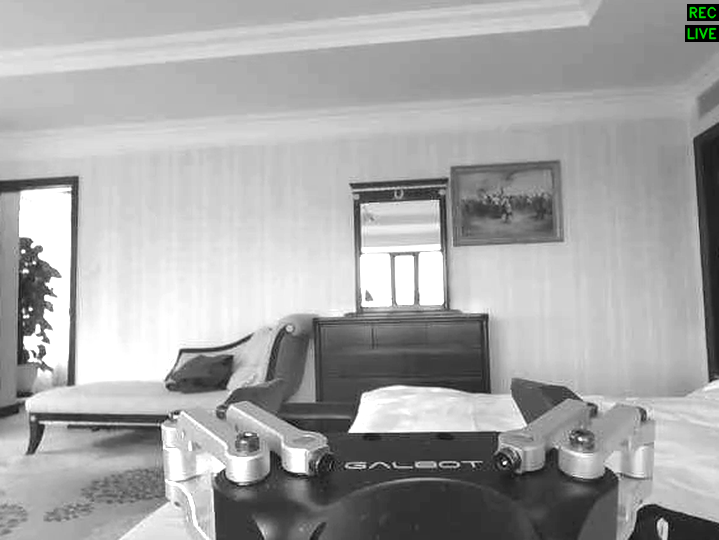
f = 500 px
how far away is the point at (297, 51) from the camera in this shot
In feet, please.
10.0

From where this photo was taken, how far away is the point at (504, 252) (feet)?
12.2

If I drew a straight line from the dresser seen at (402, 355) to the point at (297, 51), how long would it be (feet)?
6.6

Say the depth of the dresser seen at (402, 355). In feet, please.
10.8

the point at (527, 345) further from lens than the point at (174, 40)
Yes.

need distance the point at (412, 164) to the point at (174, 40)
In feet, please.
6.0

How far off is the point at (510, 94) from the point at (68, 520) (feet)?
12.3

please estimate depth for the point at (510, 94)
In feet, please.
12.2

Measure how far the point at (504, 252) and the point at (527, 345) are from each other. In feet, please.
2.3

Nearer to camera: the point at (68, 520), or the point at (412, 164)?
point at (68, 520)

